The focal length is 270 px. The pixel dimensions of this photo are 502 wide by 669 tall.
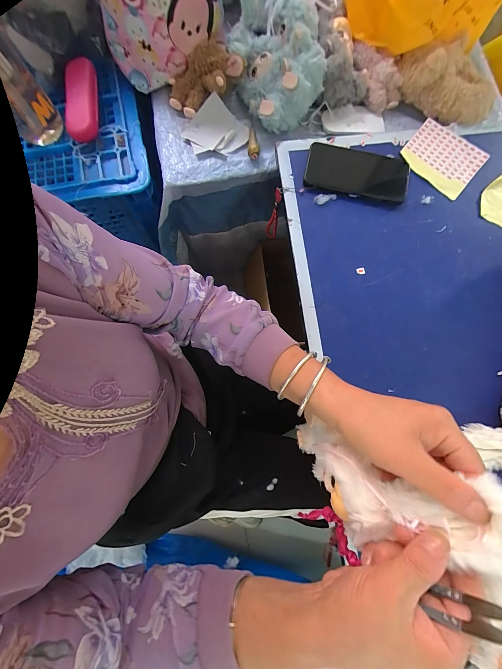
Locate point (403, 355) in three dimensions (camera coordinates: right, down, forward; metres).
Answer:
(0.227, 0.031, 0.406)

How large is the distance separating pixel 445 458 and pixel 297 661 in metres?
0.19

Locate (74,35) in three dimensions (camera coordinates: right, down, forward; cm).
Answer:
(-29.4, -49.6, 45.2)

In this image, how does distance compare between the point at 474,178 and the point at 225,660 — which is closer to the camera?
the point at 225,660

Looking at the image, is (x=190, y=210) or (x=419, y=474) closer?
(x=419, y=474)

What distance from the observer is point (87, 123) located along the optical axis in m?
0.45

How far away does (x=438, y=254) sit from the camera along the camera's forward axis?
0.43 m

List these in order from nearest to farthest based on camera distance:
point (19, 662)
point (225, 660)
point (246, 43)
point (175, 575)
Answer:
1. point (19, 662)
2. point (225, 660)
3. point (175, 575)
4. point (246, 43)

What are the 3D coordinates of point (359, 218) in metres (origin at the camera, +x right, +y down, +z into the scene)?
(0.176, -0.188, 0.440)

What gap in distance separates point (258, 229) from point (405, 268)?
0.35 meters

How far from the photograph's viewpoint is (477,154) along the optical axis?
0.46 metres

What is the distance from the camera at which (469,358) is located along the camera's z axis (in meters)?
0.41

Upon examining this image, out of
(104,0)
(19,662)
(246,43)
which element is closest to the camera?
(19,662)

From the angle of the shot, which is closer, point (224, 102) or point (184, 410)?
point (184, 410)

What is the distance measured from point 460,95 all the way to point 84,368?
0.68m

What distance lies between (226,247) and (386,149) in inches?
15.34

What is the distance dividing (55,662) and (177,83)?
0.73m

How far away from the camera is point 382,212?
442 millimetres

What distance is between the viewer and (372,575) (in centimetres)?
20.3

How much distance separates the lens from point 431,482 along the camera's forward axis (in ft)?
0.65

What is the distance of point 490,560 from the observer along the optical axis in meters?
0.18

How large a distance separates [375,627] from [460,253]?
48.3 centimetres

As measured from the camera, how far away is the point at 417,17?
1.401 ft
